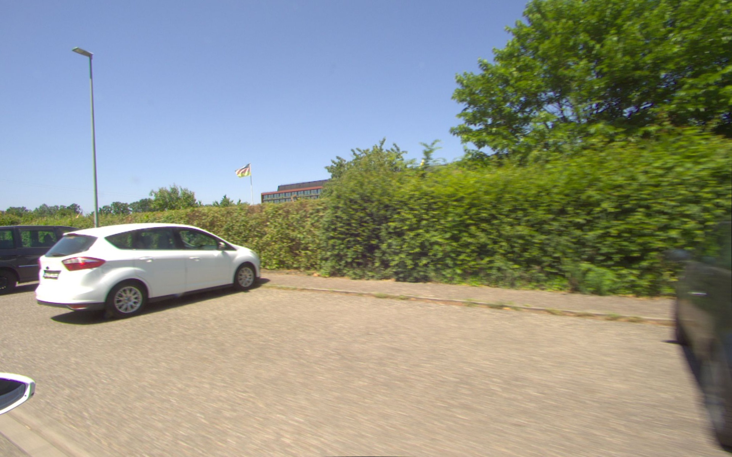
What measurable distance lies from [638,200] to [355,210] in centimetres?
588

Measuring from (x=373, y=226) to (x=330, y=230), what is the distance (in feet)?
5.02

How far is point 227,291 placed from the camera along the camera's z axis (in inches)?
339

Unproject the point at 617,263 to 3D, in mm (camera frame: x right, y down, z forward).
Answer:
(4455, 481, 6638)

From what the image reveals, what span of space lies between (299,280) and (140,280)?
3.60m

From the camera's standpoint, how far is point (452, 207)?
319 inches

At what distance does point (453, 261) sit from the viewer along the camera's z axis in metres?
8.26

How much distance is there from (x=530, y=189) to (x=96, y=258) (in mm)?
8004

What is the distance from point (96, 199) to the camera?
15.2 m

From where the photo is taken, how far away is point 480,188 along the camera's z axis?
26.4 feet

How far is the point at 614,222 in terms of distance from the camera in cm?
661

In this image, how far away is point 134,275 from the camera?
6628 mm

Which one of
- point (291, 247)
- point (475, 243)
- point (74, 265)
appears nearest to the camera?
point (74, 265)

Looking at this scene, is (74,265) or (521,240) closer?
(74,265)

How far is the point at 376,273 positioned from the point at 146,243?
4.96 meters

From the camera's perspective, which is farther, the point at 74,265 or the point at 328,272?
the point at 328,272

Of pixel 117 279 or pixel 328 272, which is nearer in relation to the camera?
pixel 117 279

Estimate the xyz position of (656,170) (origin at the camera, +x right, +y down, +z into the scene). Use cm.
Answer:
(512, -110, 661)

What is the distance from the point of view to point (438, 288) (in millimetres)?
7776

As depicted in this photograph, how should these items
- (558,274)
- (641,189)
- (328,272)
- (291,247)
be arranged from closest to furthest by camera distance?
(641,189) → (558,274) → (328,272) → (291,247)

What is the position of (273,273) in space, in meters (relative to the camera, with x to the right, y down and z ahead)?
(-2.72, 1.07, 10.99)

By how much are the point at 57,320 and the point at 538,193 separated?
8981 millimetres

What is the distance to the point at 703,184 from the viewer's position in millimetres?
6027
